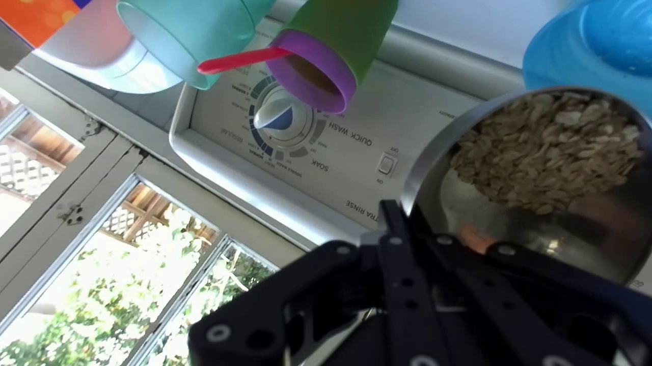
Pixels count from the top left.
Q: I need to know which is nearer the camera, the silver bowl at 509,229 or pixel 251,184.
A: The silver bowl at 509,229.
Q: How far apart are pixel 251,184 and the silver bowl at 509,229 in real space, point to point? A rough figure will do.
A: 278 millimetres.
Q: What distance is pixel 47,248 from the camera at? A rough figure will do.
A: 729 millimetres.
Q: distance from camera to pixel 538,213? A rough figure will do.
A: 196 millimetres.
